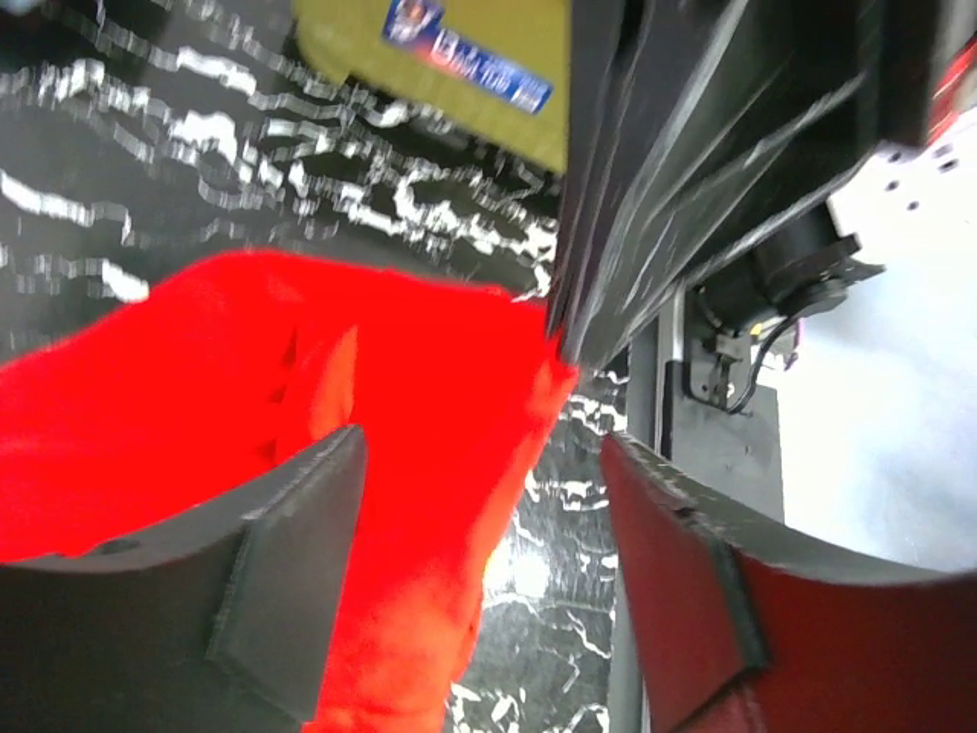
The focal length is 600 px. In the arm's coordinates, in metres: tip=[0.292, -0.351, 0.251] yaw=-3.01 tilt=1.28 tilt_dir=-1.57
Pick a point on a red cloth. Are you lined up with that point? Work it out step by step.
Red cloth: at (260, 351)
Spot straight below the gripper: (328, 544)
Gap right in the picture: about -0.055 m
Gap up in the picture: about 0.107 m
Picture right, in the arm's axes = (cos(yaw), sin(yaw)) = (cos(-3.01), sin(-3.01)) = (-0.991, -0.131)
Picture up, in the arm's axes = (-sin(yaw), cos(yaw)) = (0.131, -0.991)
Move = gap right * picture right + gap up * picture up = -0.055 * (-0.991, -0.131) + 0.107 * (0.131, -0.991) = (0.069, -0.099) m
Target = tip + move = (0.292, -0.351) + (0.069, -0.099) = (0.361, -0.450) m
Distance to move = sqrt(0.069^2 + (-0.099)^2) = 0.121 m
Lined up (within 0.02 m)? 0.121 >= 0.02, so no
